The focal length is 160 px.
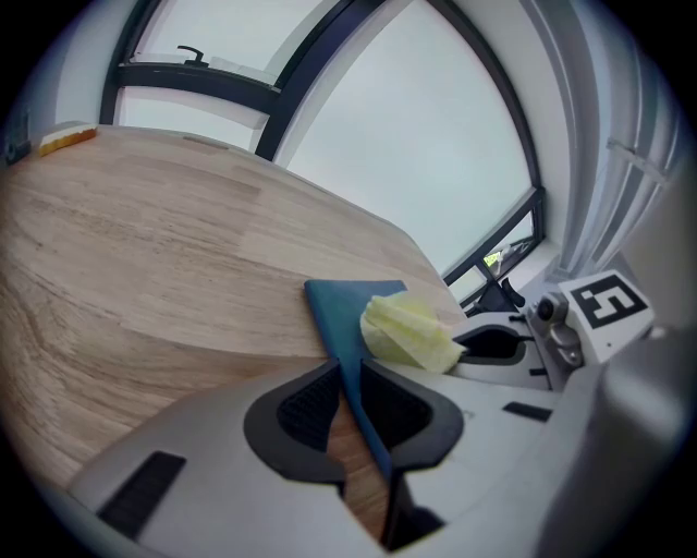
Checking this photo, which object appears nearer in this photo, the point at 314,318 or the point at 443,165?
the point at 314,318

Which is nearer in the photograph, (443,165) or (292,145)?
(292,145)

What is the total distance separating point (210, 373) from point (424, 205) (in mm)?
1110

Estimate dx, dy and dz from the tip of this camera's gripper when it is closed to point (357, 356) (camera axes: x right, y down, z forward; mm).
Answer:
(-1, 5, 6)

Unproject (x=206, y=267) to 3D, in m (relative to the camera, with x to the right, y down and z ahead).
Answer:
(-0.104, -0.008, 0.099)

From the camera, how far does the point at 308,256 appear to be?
176 millimetres

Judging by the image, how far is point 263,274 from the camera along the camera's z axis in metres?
0.13

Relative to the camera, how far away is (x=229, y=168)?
0.681ft

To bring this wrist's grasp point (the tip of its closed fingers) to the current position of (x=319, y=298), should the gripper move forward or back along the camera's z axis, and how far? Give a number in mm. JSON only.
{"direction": "forward", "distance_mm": 21}

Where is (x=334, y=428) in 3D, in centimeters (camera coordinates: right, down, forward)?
(-0.8, 9.0, 7.8)

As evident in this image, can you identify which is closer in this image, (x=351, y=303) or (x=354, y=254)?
(x=351, y=303)

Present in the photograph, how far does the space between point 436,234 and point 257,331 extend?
1.27 meters

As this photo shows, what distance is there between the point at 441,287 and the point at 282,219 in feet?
1.30

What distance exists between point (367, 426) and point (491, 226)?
66.00 inches

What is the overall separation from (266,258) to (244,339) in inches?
3.01

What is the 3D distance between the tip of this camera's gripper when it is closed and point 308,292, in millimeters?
62

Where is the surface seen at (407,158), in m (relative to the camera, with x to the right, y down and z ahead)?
(0.299, -0.599, 0.686)

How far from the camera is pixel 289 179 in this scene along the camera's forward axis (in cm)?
30.8

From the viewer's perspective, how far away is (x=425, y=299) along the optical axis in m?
0.28

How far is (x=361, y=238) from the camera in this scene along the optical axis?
0.30 metres

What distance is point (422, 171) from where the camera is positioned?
2.440 ft

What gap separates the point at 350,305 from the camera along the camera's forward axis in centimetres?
14.4

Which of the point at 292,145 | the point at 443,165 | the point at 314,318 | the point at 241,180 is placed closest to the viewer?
the point at 314,318

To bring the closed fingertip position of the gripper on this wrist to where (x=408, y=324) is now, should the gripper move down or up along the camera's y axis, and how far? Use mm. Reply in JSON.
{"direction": "up", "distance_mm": 22}

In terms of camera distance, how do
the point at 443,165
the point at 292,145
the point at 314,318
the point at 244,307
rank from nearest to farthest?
1. the point at 244,307
2. the point at 314,318
3. the point at 292,145
4. the point at 443,165

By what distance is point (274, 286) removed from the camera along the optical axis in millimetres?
126

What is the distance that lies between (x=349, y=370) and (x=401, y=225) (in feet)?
3.34
